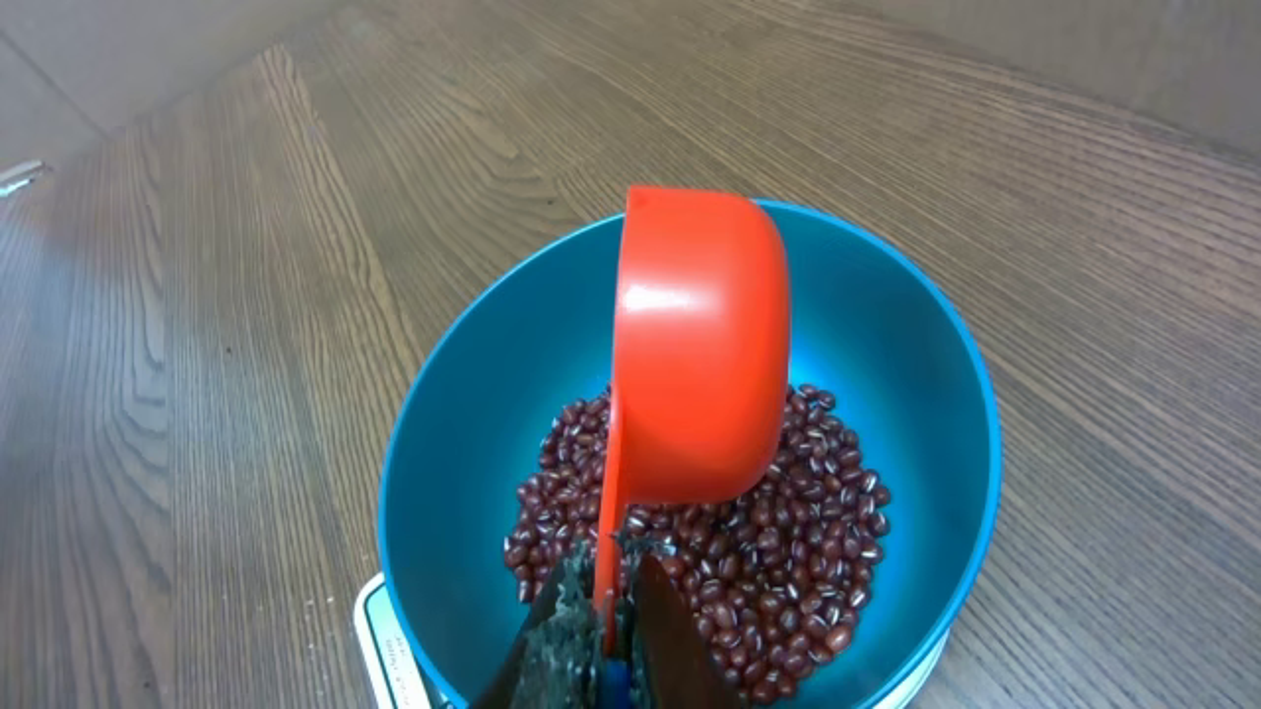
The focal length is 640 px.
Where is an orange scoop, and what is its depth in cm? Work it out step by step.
Position in the image: (702, 266)
Opposite edges: (612, 402), (781, 415)
Apparent size = √((781 - 612)² + (415 - 402)²) = 169 px
Actual size ≈ 2.9 cm
Distance = focal length × actual size / apparent size = 640 × 2.9 / 169 = 11.0 cm
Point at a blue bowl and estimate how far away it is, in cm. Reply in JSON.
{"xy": [881, 341], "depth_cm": 19.9}
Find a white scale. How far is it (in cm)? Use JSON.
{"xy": [379, 629], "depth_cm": 25.6}
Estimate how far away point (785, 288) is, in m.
0.109
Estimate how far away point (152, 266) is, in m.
0.516
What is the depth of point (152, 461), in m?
0.377
